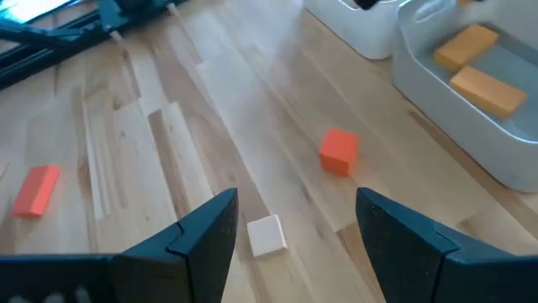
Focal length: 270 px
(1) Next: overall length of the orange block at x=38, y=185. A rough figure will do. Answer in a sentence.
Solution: Measured along its longest side, the orange block at x=38, y=185 is about 63mm.
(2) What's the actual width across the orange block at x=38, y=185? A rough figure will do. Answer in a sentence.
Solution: The estimated width of the orange block at x=38, y=185 is 37mm.
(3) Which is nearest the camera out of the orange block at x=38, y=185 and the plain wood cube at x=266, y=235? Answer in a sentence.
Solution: The nearer to the camera, of the orange block at x=38, y=185 and the plain wood cube at x=266, y=235, is the plain wood cube.
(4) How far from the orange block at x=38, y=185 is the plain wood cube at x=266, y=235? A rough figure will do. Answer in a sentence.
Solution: The plain wood cube at x=266, y=235 and the orange block at x=38, y=185 sit about 288mm from each other.
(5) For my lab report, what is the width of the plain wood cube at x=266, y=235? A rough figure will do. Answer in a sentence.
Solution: The plain wood cube at x=266, y=235 has a width of 30mm.
